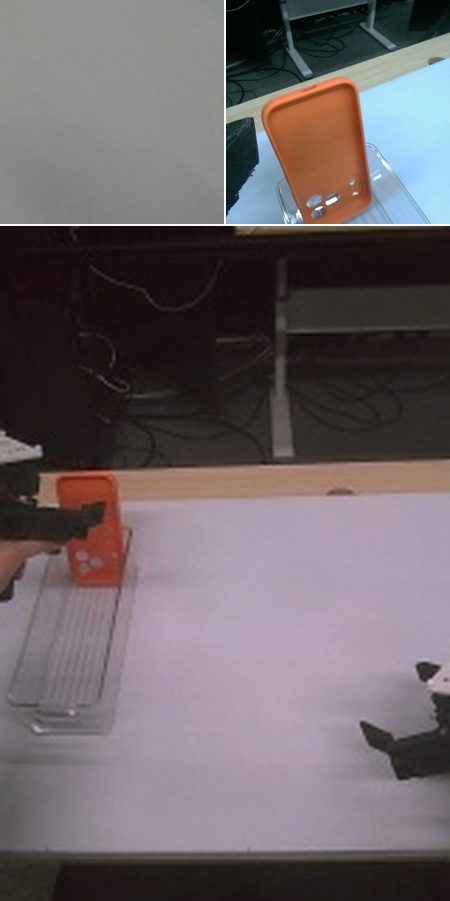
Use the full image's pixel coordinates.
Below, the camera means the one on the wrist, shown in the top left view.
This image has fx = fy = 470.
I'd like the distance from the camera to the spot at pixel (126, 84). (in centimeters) 20.0
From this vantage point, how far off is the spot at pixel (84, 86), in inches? 7.8
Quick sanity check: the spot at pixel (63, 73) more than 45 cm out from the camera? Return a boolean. False
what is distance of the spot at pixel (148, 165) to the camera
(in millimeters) 171
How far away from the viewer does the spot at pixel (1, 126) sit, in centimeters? 17.9
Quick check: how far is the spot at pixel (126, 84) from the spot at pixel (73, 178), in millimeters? 53
